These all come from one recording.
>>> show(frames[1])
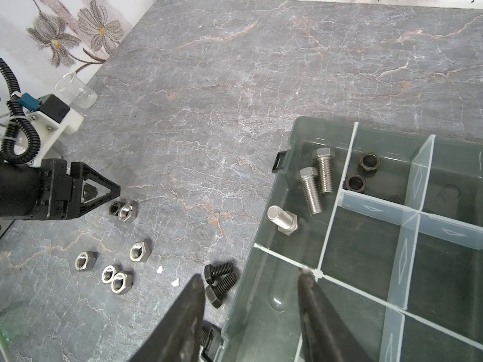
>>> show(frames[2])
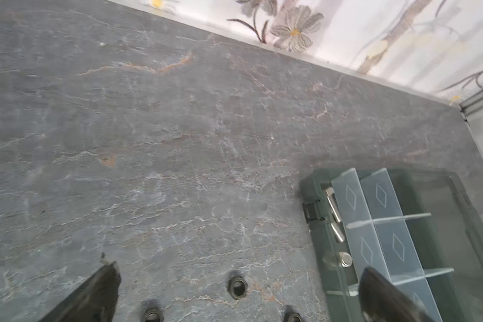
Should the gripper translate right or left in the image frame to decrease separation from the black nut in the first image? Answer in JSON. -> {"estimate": "right"}
